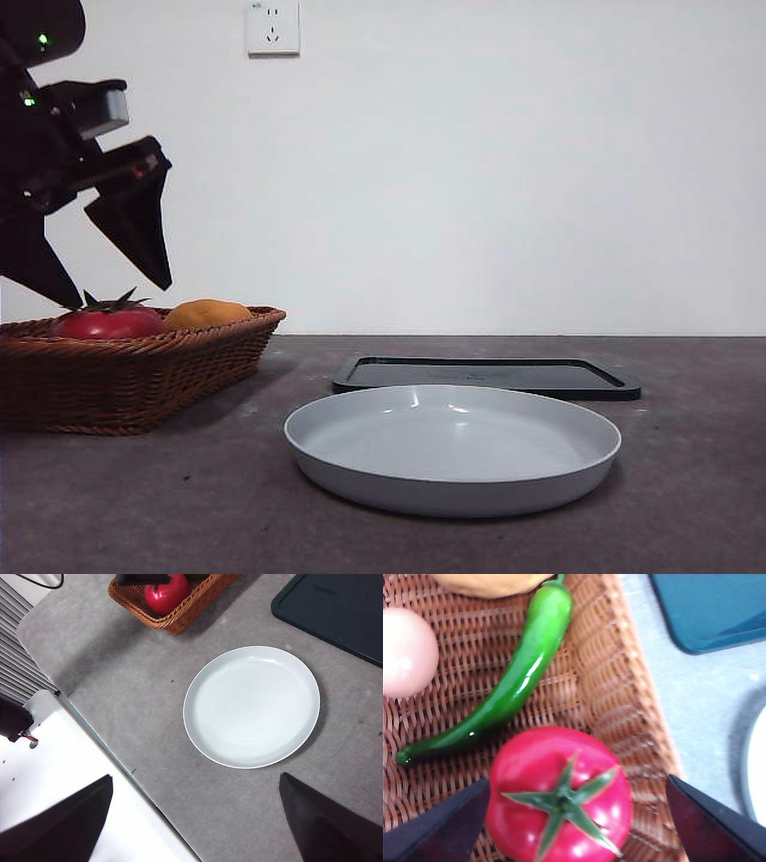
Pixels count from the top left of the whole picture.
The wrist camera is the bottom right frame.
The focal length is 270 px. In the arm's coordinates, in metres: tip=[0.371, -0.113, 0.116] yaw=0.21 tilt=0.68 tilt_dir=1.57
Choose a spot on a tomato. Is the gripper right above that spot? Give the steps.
Tomato: pixel (561, 794)
Spot straight below the gripper: (577, 785)
Offset right in the picture ≈ -0.008 m
Offset up in the picture ≈ -0.004 m
Picture right, in the arm's axes = (cos(yaw), sin(yaw)) = (cos(0.21), sin(0.21)) = (0.978, 0.208)
Picture up, in the arm's axes = (-sin(yaw), cos(yaw)) = (-0.208, 0.978)
Move = offset right * picture right + offset up * picture up = -0.008 * (0.978, 0.208) + (-0.004) * (-0.208, 0.978) = (-0.007, -0.006) m
New position = tip + move = (0.371, -0.113) + (-0.007, -0.006) = (0.364, -0.119) m
Distance to move = sqrt((-0.007)^2 + (-0.006)^2) = 0.009 m
Lined up (within 0.02 m)? 0.009 < 0.02, so yes
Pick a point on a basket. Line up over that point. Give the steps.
Basket: pixel (622, 688)
Spot straight below the gripper: (577, 785)
Offset right in the picture ≈ 0.035 m
Offset up in the picture ≈ 0.064 m
Picture right, in the arm's axes = (cos(yaw), sin(yaw)) = (cos(0.21), sin(0.21)) = (0.978, 0.208)
Picture up, in the arm's axes = (-sin(yaw), cos(yaw)) = (-0.208, 0.978)
Move = offset right * picture right + offset up * picture up = 0.035 * (0.978, 0.208) + 0.064 * (-0.208, 0.978) = (0.021, 0.070) m
New position = tip + move = (0.371, -0.113) + (0.021, 0.070) = (0.392, -0.043) m
Distance to move = sqrt(0.021^2 + 0.070^2) = 0.073 m
Lined up already (within 0.02 m)? 0.073 >= 0.02, so no
